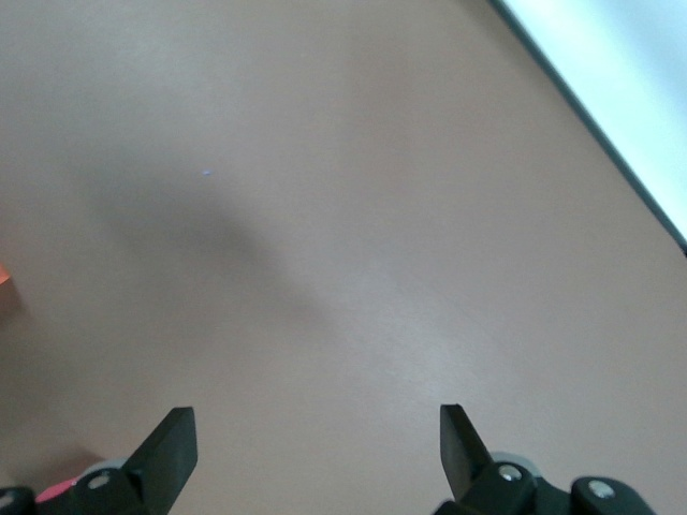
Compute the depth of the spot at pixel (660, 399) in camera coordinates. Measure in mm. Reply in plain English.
Relative to the camera, the spot at pixel (660, 399) sits at a depth of 428 millimeters.

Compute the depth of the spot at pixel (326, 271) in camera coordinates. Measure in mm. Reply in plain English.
Relative to the camera, the spot at pixel (326, 271) sits at a depth of 398 millimeters.

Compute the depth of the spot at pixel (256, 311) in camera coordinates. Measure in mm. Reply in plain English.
Relative to the camera, the spot at pixel (256, 311) sits at a depth of 390 millimeters.

